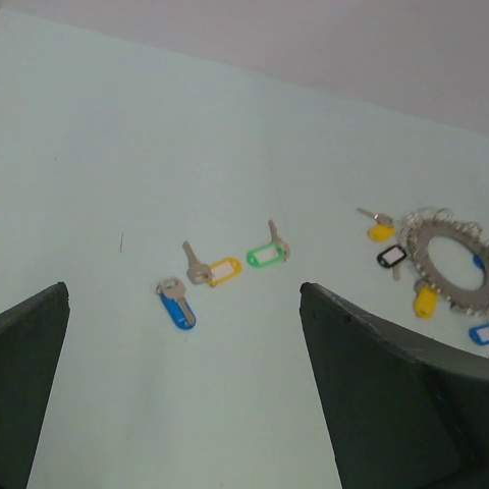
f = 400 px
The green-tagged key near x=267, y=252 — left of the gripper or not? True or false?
false
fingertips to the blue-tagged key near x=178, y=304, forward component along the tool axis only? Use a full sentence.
For the fingertips to be even with the blue-tagged key near x=178, y=304, the arm must advance 12.8 centimetres.
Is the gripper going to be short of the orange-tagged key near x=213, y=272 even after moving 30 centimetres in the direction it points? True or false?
false
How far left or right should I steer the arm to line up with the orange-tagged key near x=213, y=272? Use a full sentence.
I need to move sideways to line up with the orange-tagged key near x=213, y=272, and the move is 3.1 centimetres to the right.
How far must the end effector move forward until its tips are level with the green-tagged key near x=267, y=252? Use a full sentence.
The fingertips would come level with the green-tagged key near x=267, y=252 after a forward move of 20.8 centimetres.
